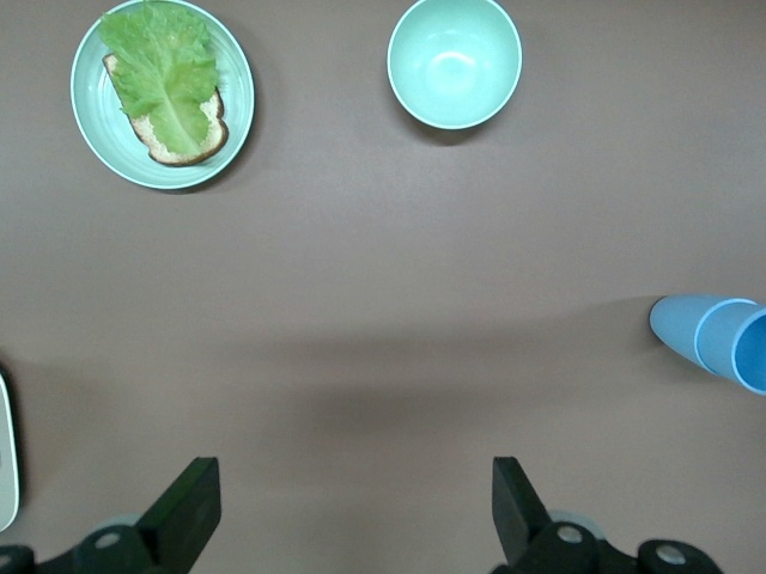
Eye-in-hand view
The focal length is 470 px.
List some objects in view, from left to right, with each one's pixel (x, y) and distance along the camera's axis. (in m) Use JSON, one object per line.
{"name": "mint green plate", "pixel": [108, 132], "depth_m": 0.520}
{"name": "green lettuce leaf", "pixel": [164, 69], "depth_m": 0.489}
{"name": "bread slice", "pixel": [218, 133], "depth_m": 0.511}
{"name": "mint green bowl", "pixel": [453, 63], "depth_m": 0.512}
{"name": "blue plastic cup", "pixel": [725, 337], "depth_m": 0.417}

